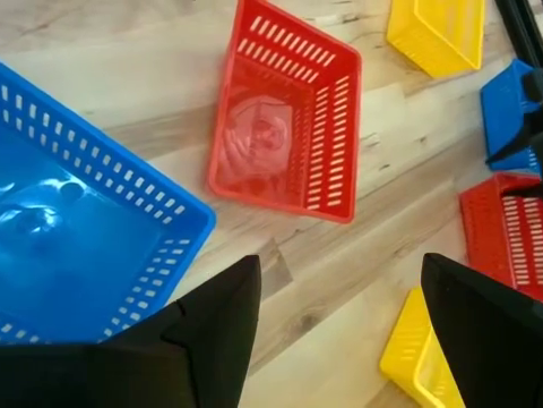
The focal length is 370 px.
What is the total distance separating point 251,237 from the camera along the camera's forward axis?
296mm

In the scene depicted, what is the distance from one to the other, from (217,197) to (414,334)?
0.685ft

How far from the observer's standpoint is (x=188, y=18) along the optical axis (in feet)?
1.002

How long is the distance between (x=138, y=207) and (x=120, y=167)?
0.139 feet

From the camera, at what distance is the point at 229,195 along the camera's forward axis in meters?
0.259

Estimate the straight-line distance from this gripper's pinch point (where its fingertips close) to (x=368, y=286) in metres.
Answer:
0.251

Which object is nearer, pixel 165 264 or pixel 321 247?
pixel 165 264

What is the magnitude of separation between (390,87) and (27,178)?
0.351m

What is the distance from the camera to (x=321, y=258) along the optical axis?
323 millimetres

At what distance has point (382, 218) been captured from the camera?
0.365m

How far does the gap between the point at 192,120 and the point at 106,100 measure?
0.060 m

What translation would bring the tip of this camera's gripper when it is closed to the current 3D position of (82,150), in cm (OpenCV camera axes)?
(-12.8, -5.1, 11.2)

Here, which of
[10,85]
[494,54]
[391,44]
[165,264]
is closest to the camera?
[10,85]

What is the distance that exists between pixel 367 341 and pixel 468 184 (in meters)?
0.253

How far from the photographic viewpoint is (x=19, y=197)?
0.232 metres

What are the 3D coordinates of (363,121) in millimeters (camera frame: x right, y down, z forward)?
(97, -86, 377)

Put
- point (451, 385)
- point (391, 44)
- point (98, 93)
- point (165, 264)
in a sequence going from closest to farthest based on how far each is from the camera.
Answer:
1. point (165, 264)
2. point (98, 93)
3. point (451, 385)
4. point (391, 44)

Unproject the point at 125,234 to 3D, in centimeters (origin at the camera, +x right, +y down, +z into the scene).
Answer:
(-9.7, 2.0, 25.5)

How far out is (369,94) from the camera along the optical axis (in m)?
0.388

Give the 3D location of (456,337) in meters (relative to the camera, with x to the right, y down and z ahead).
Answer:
(0.044, 0.031, 0.082)

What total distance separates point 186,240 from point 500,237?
0.341 m

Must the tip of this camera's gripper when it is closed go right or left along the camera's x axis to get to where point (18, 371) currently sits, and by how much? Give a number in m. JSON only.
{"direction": "left", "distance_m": 0.046}

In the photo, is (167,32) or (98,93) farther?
(167,32)

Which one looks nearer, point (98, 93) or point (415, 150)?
point (98, 93)

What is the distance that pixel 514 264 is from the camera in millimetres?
403

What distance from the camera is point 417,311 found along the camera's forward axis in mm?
332

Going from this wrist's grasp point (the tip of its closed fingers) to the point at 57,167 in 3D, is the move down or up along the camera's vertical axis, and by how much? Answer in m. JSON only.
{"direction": "up", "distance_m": 0.043}
